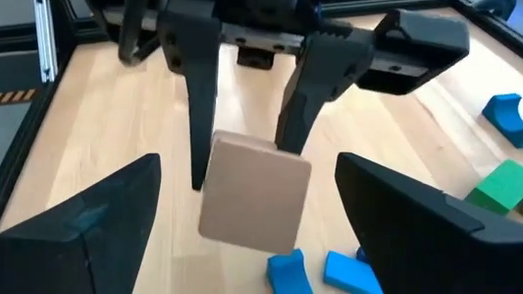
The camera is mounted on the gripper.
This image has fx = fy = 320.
Assuming the plain wood block at column 258, row 175 and the green block at column 502, row 190 were identical in real size, which would cover fewer pixels, the green block at column 502, row 190 or the plain wood block at column 258, row 175?
the green block

If I push the green block at column 502, row 190 from its left side, will it move toward the centre or away from the centre of the photo?
away from the centre

With +z pointing forward from the camera, does the plain wood block at column 258, row 175 have the greater z coordinate compared with the green block at column 502, row 190?
no

Which edge of the image, right or left, should be trimmed inward to remove the green block at column 502, row 190 while keeping the plain wood block at column 258, row 175?
right

